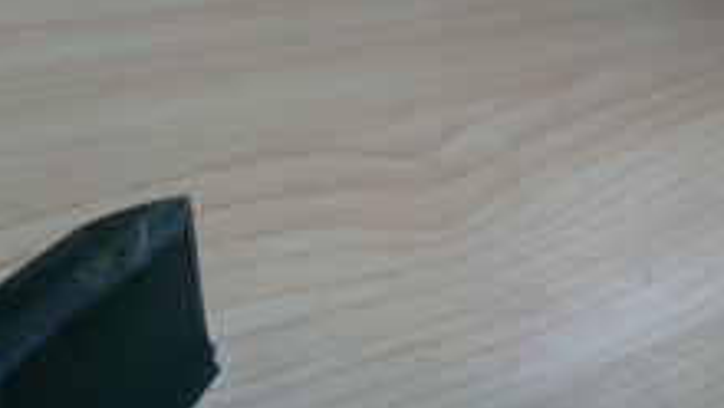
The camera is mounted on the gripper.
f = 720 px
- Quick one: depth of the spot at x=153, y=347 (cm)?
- The spot at x=153, y=347 sits about 8.2 centimeters away.
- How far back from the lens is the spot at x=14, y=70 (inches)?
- Around 8.5 inches.
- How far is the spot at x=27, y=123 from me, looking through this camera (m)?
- Somewhere near 0.200 meters.
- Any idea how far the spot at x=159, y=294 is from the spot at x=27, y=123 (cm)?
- Close to 13.5 centimeters.
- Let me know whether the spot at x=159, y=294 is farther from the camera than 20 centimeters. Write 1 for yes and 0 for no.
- 0
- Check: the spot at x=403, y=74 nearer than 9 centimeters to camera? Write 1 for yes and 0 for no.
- 0
